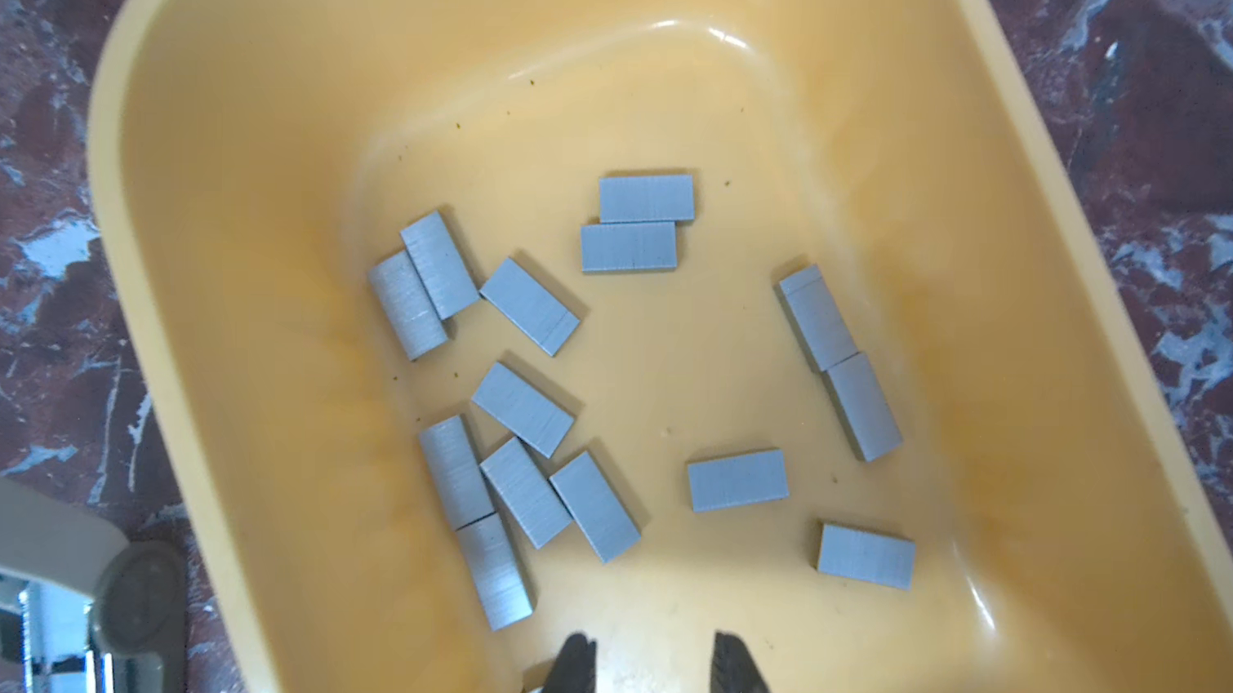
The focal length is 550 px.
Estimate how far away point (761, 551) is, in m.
0.16
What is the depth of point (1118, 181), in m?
0.17
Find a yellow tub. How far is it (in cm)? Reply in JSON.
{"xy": [414, 33], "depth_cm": 14.0}
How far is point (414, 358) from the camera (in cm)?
15.4
